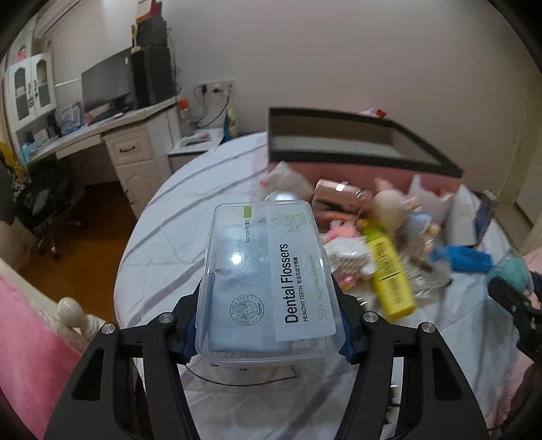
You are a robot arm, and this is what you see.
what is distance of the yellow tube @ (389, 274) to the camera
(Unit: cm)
13 centimeters.

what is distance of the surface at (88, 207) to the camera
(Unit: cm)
143 centimeters.

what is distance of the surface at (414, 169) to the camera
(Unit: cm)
19 centimeters.

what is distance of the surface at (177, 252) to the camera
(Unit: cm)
17 centimeters.

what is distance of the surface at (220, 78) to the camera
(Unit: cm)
110 centimeters.

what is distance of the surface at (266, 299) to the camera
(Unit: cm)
8 centimeters.

